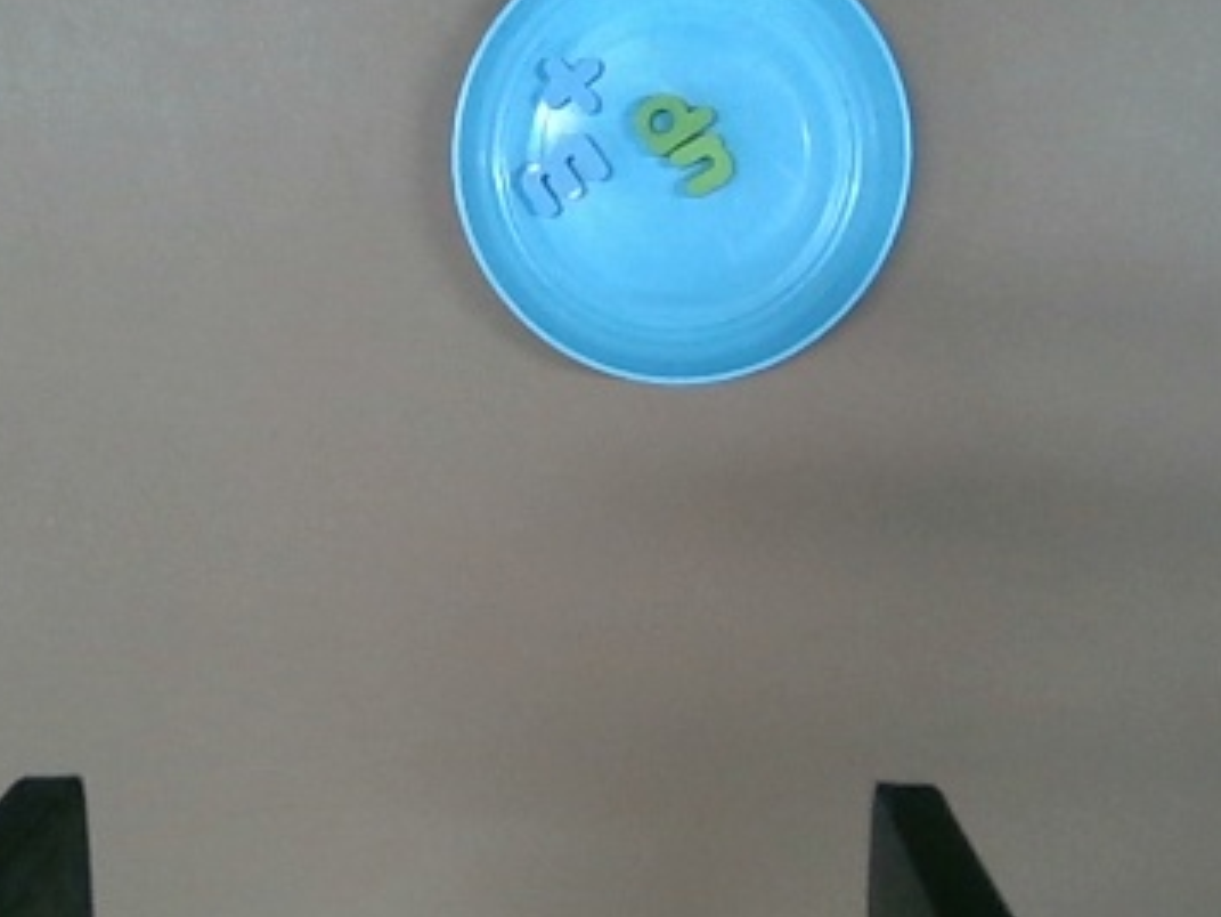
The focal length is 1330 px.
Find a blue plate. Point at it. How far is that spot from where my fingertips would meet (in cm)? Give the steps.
Where the fingertips would meet: at (478, 858), depth ≈ 16.4 cm
Blue plate: at (774, 258), depth ≈ 60.0 cm
Ahead = object depth - fingertip depth = 60.0 - 16.4 = 43.6 cm
Right of the fingertips ≈ 10.7 cm
Down from the fingertips ≈ -10.7 cm
Distance = √(ahead² + right² + down²) = √(43.6² + 10.7² + (-10.7)²) = 46.2 cm
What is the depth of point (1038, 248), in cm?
60.9
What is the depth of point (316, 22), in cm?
59.4
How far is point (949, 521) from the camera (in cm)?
63.0
